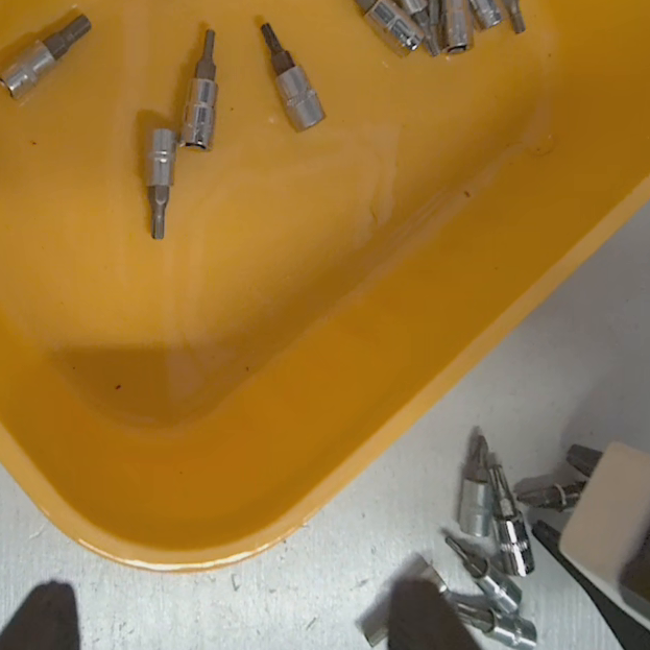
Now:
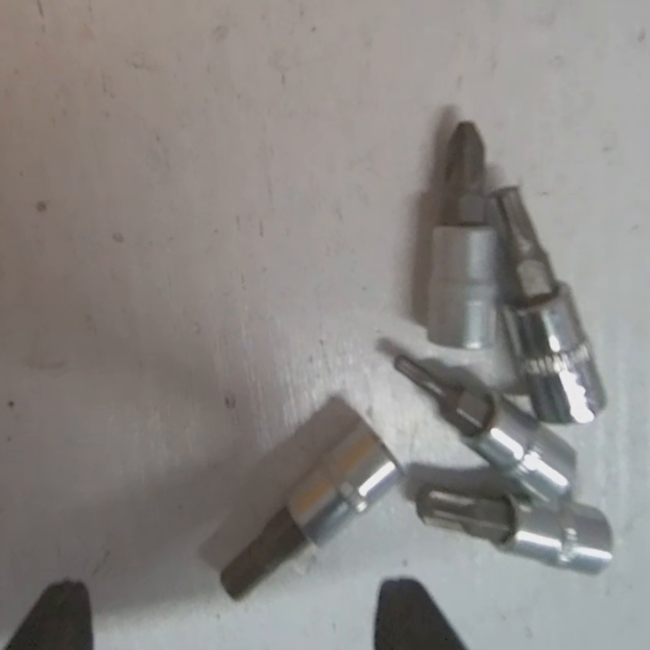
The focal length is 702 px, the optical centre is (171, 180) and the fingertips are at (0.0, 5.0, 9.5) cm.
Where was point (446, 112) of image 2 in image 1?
[474, 428]
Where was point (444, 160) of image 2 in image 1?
[472, 452]
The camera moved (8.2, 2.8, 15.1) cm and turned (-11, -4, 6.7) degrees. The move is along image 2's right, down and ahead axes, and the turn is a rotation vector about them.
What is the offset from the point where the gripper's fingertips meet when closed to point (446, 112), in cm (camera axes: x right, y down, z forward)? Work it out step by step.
In image 1: (474, 428)
Lens distortion: small, but non-square pixels can throw off triangulation
Estimated depth ≈ 11.4 cm
Right of the camera = (x − centre x) × depth ÷ focal length = (446 − 171) × 11.4 ÷ 702 = 4.5 cm
Down from the camera = (y − centre y) × depth ÷ focal length = (112 − 180) × 11.4 ÷ 702 = -1.1 cm
Offset = (right, down, depth) − fingertips = (4.5, -1.1, 11.4) − (0.0, 5.0, 9.5) = (4.5, -6.1, 1.9) cm
Is that point where the fingertips would close? no
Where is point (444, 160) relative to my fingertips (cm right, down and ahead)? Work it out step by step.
In image 1: (472, 452)
Lens distortion: small, but non-square pixels can throw off triangulation
Estimated depth ≈ 11.5 cm
Right of the camera = (x − centre x) × depth ÷ focal length = (444 − 171) × 11.5 ÷ 702 = 4.5 cm
Down from the camera = (y − centre y) × depth ÷ focal length = (160 − 180) × 11.5 ÷ 702 = -0.3 cm
Offset = (right, down, depth) − fingertips = (4.5, -0.3, 11.5) − (0.0, 5.0, 9.5) = (4.5, -5.3, 2.0) cm
Is that point where the fingertips would close? no
